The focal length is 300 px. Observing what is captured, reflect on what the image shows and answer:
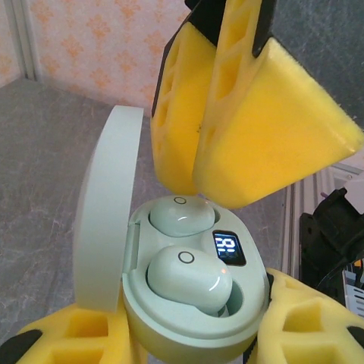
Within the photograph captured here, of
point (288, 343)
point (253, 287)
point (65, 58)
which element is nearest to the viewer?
point (288, 343)

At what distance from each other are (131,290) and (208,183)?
0.106 feet

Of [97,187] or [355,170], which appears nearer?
[97,187]

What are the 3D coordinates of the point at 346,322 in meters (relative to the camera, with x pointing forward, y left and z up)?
(0.061, -0.034, -0.029)

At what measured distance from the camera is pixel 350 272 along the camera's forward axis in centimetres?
49.3

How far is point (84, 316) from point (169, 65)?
9.6 cm

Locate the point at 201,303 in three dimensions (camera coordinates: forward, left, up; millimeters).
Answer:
(67, -4, -27)

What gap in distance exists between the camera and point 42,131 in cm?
63.2

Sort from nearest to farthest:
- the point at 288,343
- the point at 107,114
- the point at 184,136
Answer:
1. the point at 288,343
2. the point at 184,136
3. the point at 107,114

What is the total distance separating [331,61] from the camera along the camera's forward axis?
63mm

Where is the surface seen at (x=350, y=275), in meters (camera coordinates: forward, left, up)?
(0.490, -0.284, -0.158)

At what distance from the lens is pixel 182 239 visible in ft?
0.287

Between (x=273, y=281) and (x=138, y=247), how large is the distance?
0.124ft

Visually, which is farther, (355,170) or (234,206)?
(355,170)

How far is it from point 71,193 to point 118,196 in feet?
1.634

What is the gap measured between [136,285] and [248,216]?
502 millimetres

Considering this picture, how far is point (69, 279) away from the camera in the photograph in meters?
0.414

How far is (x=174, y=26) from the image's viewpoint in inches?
25.10

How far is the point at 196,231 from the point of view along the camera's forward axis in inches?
3.55

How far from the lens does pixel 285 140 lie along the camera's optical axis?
0.068 meters

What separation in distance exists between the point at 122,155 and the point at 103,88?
0.786m

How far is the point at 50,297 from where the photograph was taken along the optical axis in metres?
0.393

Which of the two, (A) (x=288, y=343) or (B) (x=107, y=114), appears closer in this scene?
(A) (x=288, y=343)
